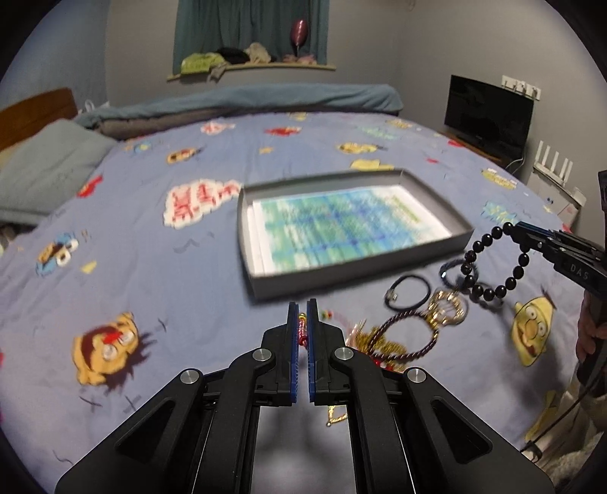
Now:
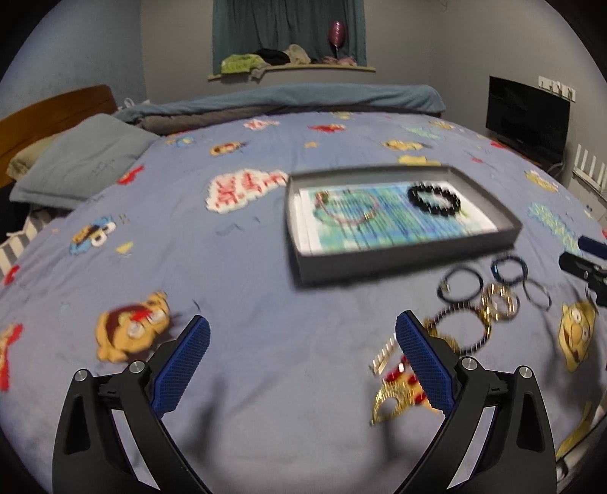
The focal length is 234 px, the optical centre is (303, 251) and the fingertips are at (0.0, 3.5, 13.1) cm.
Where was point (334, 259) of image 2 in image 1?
[284, 277]
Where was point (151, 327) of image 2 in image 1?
[123, 348]
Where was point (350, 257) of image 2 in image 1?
[300, 274]
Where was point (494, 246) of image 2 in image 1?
[445, 251]
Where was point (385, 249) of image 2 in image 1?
[335, 264]
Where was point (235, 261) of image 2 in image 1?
[193, 279]
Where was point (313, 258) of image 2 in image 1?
[264, 278]
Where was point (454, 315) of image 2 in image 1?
[401, 323]
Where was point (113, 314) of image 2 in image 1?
[87, 337]
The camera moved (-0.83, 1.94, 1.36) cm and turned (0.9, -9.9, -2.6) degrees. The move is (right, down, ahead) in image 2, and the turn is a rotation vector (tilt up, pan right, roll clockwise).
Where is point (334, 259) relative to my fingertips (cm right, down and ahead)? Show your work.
Same point in image 1: (284, 277)
Lens distortion: small
Corrected for the turn = (284, 277) rotated by (-0.9, 9.9, 2.6) degrees = (323, 281)
Disparity in y = 281 - 259 = 22 px
Pixels from centre = 281 - 251 = 30 px
Depth = (focal length * move down - pixels from centre * move ahead) / disparity = (234 * 1.94 - 30 * 1.36) / 22 = (453.96 - 40.8) / 22 = 413.16 / 22 = 18.8 cm
Right of the camera = (x - centre x) * depth / focal length = (334 - 303) * 18.8 / 234 = 2.5 cm
Down from the camera = (y - centre y) * depth / focal length = (259 - 251) * 18.8 / 234 = 0.6 cm
From the fingertips = (right, down, depth) - fingertips = (2.5, 0.6, 18.8) - (0.0, 3.5, 13.1) = (2.5, -2.9, 5.7) cm
Between the fingers? no
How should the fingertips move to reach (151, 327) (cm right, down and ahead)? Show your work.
Same point in image 1: (123, 348)
Lens distortion: too large to triangulate
Depth by eye: about 17.5 cm
Right of the camera: about -14.1 cm
Down from the camera: about 7.1 cm
From the fingertips = (right, down, depth) - fingertips = (-14.1, 7.1, 17.5) - (0.0, 3.5, 13.1) = (-14.1, 3.6, 4.4) cm
Between the fingers? no
